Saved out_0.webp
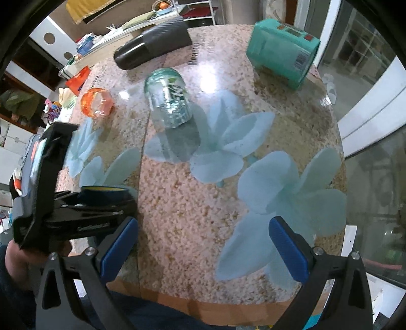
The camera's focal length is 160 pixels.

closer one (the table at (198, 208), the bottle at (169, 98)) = The bottle.
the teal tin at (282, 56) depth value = 6 inches.
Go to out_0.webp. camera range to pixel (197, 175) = 8 inches.
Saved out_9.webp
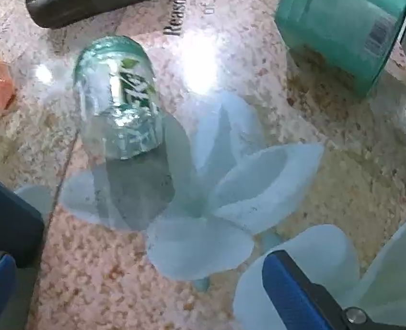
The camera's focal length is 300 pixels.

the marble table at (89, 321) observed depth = 7 inches.
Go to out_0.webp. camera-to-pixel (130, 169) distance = 9 inches.
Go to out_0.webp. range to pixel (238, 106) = 9 inches.
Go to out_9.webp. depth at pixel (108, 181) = 9 inches.
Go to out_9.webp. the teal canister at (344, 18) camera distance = 7 inches.
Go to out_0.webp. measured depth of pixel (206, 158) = 8 inches.
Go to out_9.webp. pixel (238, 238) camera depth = 8 inches.
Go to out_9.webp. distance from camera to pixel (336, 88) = 9 inches.
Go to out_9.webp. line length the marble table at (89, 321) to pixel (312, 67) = 11 inches.
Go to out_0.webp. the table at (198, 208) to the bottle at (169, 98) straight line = 6 inches.
